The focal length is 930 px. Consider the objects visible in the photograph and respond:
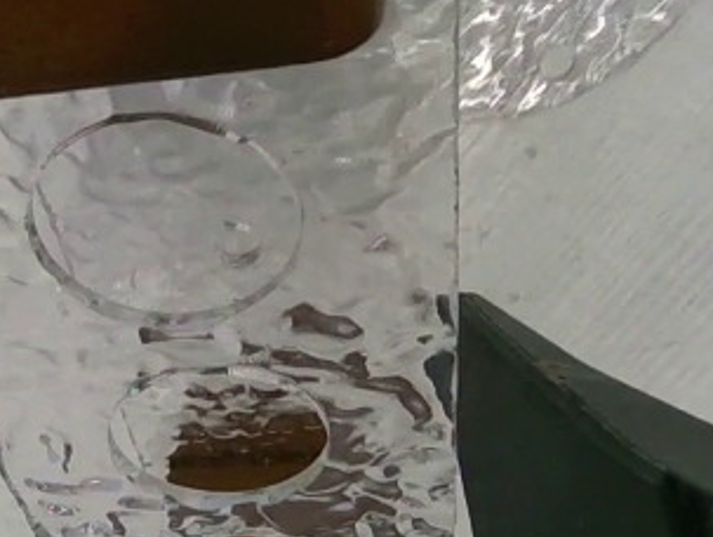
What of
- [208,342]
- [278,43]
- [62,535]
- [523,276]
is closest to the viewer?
[278,43]

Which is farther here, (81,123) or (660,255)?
(660,255)

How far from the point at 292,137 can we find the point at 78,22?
0.087 feet

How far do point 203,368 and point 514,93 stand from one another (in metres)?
0.132

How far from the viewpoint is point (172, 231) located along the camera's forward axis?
4.16 inches

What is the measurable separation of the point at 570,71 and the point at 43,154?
0.160 meters

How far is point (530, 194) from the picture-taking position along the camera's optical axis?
0.239m

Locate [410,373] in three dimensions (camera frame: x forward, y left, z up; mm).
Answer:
(126, -7, -14)

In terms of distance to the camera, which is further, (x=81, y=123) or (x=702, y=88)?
(x=702, y=88)

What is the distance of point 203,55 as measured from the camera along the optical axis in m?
0.083

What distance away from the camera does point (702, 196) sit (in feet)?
0.802

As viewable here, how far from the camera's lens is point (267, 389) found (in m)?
0.126

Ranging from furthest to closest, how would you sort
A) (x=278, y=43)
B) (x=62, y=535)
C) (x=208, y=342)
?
(x=62, y=535) → (x=208, y=342) → (x=278, y=43)

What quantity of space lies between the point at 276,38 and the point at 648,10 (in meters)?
0.163

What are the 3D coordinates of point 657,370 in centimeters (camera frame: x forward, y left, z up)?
(26.5, -8.0, -2.7)

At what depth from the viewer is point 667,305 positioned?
257 mm

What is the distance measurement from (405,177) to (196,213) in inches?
0.94

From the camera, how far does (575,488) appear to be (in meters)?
0.099

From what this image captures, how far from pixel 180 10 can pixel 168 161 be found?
22mm

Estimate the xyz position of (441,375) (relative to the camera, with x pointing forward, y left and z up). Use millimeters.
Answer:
(127, -11, -14)

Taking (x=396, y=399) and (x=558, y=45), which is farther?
(x=558, y=45)

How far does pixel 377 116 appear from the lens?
0.097 metres

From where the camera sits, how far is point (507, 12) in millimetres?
219
